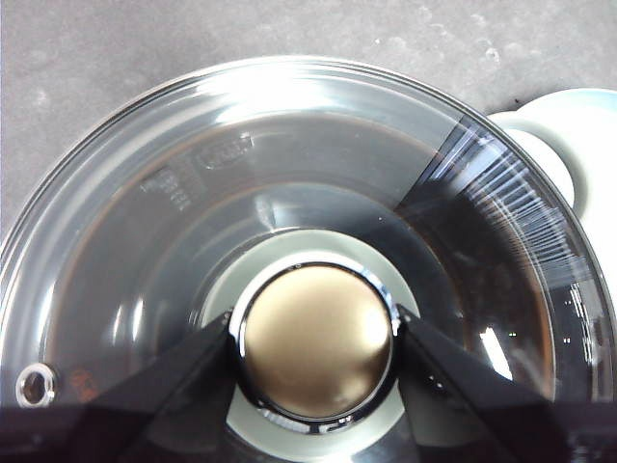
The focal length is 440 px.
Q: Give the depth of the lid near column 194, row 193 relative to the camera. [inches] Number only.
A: 7.3
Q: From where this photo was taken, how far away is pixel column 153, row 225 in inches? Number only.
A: 7.1
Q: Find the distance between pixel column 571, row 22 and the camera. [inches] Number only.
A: 14.9
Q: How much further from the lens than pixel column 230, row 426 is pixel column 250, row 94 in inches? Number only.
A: 2.7
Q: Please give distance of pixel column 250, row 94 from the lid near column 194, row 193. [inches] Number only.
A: 1.9
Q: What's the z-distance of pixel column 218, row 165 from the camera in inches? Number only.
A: 7.4
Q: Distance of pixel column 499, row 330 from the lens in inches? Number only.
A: 7.3
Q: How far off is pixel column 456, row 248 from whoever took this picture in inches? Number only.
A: 7.6
